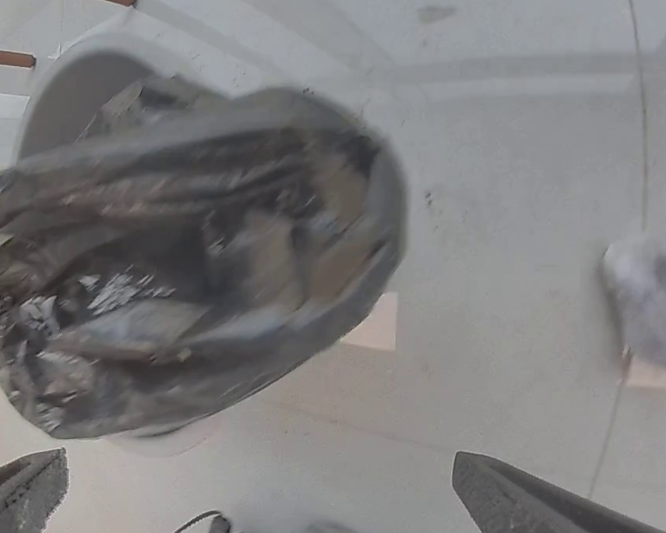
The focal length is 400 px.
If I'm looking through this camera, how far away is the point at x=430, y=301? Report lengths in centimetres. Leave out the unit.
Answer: 35.9
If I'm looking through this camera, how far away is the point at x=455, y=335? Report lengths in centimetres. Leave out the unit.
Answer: 35.3
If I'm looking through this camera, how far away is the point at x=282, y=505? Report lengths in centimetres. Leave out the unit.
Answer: 47.4
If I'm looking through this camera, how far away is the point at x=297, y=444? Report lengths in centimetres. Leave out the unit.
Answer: 44.8
